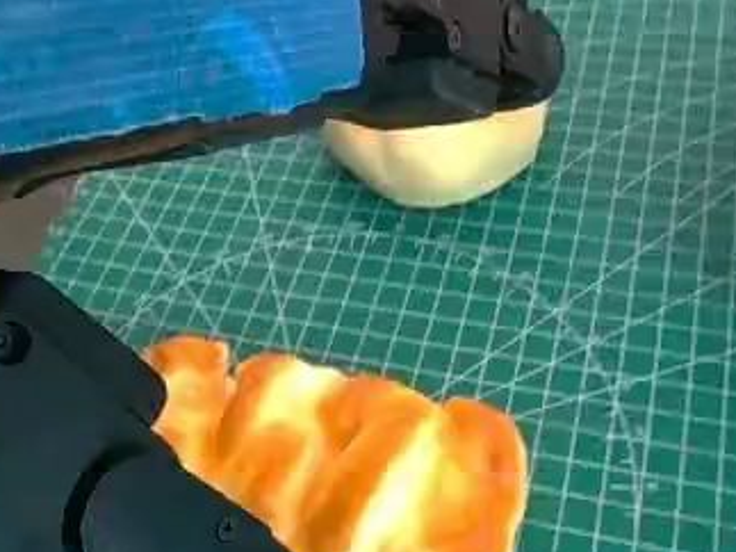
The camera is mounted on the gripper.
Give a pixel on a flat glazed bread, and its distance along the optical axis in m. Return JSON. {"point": [358, 484], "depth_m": 0.20}
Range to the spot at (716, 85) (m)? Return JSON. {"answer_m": 0.32}
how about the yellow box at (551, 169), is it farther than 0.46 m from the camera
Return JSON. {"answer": null}
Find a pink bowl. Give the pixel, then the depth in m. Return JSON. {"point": null, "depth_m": null}
